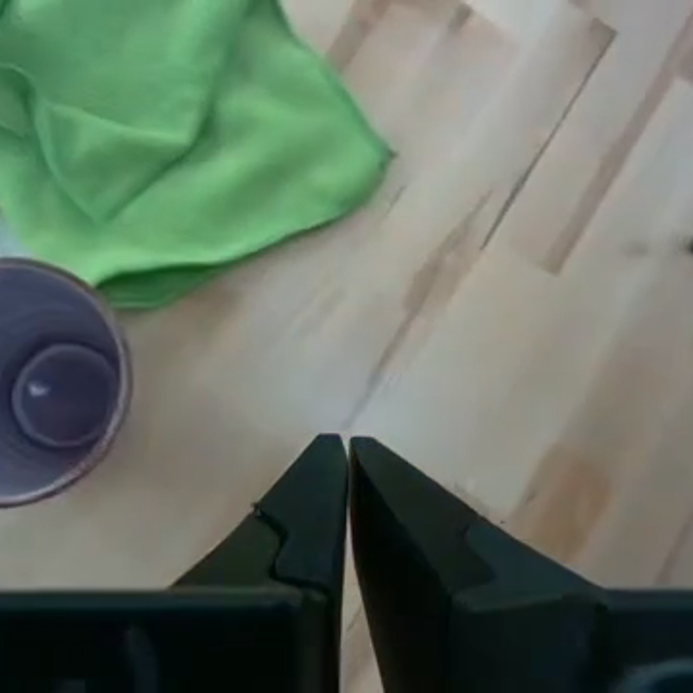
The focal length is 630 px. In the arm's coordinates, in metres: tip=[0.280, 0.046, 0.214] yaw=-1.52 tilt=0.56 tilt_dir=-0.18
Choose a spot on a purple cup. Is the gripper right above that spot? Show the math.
Purple cup: at (4, 364)
Going straight down, the gripper lands at: (254, 471)
Gap right in the picture ≈ -0.118 m
Gap up in the picture ≈ 0.048 m
Picture right, in the arm's axes = (cos(yaw), sin(yaw)) = (cos(-1.52), sin(-1.52)) = (0.051, -0.999)
Picture up, in the arm's axes = (-sin(yaw), cos(yaw)) = (0.999, 0.051)
Move = gap right * picture right + gap up * picture up = -0.118 * (0.051, -0.999) + 0.048 * (0.999, 0.051) = (0.042, 0.120) m
Goal = tip + move = (0.280, 0.046) + (0.042, 0.120) = (0.322, 0.166) m
Length of the move = sqrt(0.042^2 + 0.120^2) = 0.127 m
Lined up (within 0.02 m)? 0.127 >= 0.02, so no
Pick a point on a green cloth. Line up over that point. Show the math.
Green cloth: at (172, 143)
Going straight down, the gripper lands at: (254, 471)
Gap right in the picture ≈ -0.046 m
Gap up in the picture ≈ 0.164 m
Picture right, in the arm's axes = (cos(yaw), sin(yaw)) = (cos(-1.52), sin(-1.52)) = (0.051, -0.999)
Picture up, in the arm's axes = (-sin(yaw), cos(yaw)) = (0.999, 0.051)
Move = gap right * picture right + gap up * picture up = -0.046 * (0.051, -0.999) + 0.164 * (0.999, 0.051) = (0.161, 0.054) m
Goal = tip + move = (0.280, 0.046) + (0.161, 0.054) = (0.441, 0.100) m
Length of the move = sqrt(0.161^2 + 0.054^2) = 0.170 m
Already lined up (within 0.02 m)? 0.170 >= 0.02, so no
